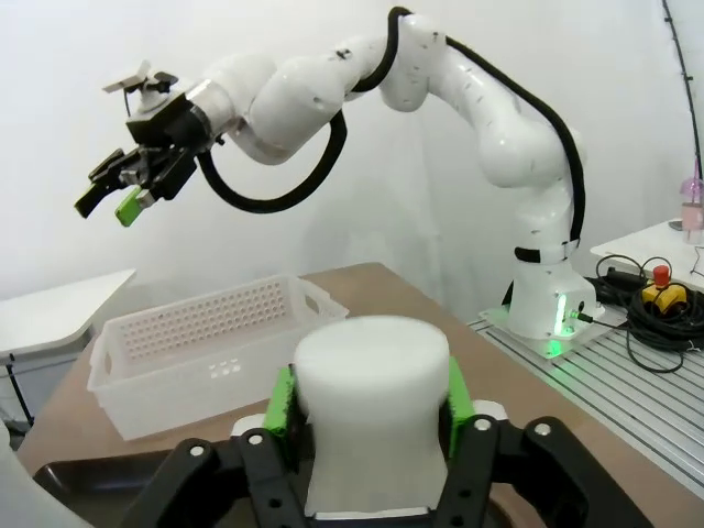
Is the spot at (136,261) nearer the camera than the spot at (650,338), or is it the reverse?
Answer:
the spot at (650,338)
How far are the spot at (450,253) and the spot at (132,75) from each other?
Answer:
4.4 feet
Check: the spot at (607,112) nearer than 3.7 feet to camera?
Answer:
nope
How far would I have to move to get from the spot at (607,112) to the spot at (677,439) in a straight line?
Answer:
5.4 feet
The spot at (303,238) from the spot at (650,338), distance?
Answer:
3.6 feet
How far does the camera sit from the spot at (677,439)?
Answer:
1.2 feet
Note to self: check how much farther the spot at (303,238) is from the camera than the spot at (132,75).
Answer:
3.4 feet
